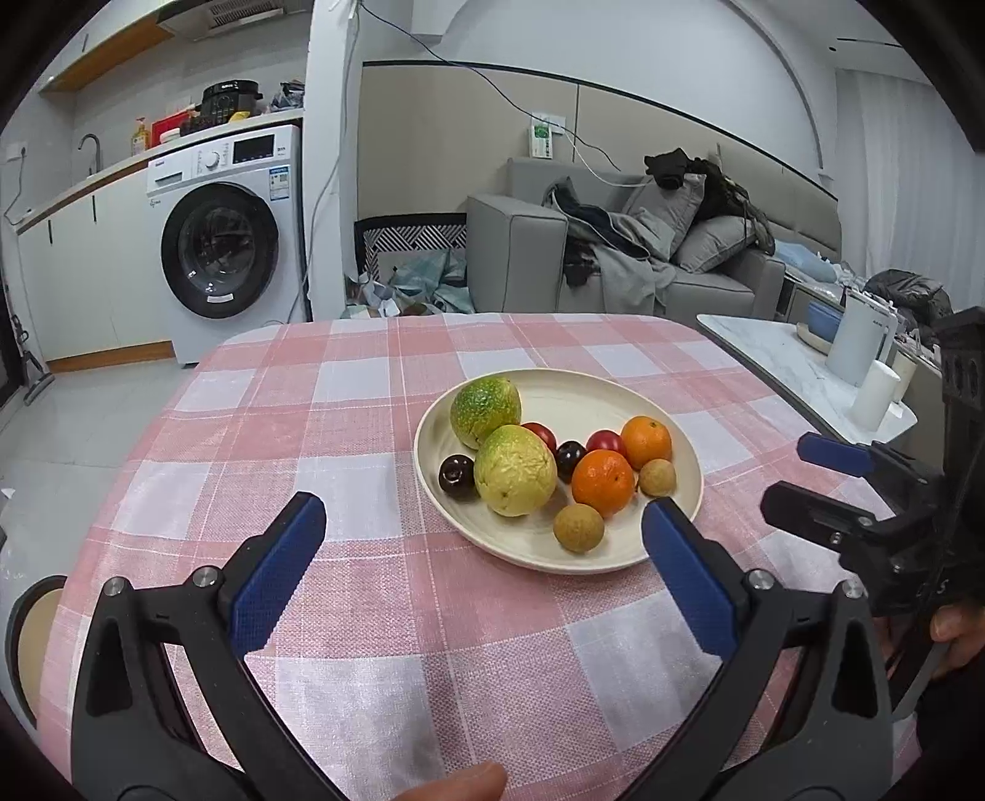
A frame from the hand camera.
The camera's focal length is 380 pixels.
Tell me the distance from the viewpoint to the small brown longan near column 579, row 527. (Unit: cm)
18.4 centimetres
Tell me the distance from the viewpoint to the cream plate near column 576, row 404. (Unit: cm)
31.8 centimetres
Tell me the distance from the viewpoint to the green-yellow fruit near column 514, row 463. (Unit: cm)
19.6 centimetres
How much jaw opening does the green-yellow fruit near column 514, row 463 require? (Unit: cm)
4.5 centimetres
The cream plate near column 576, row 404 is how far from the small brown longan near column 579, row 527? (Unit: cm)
14.9 centimetres
